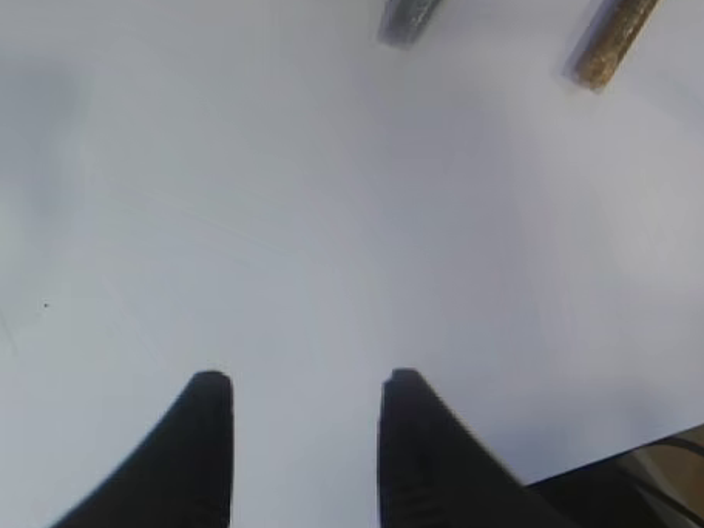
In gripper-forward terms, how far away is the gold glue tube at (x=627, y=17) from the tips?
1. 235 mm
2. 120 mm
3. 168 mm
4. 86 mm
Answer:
1.
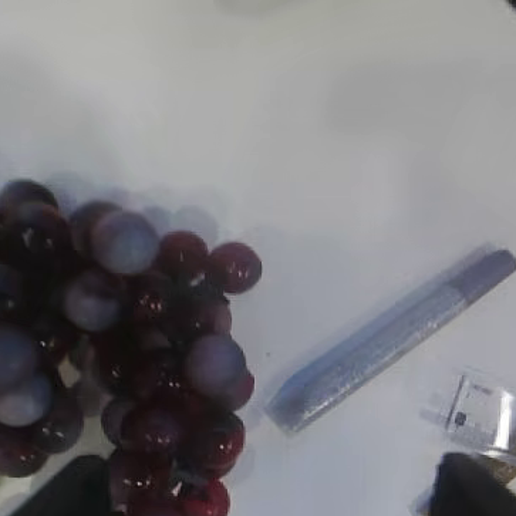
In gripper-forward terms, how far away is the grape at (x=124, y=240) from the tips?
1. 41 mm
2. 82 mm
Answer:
2.
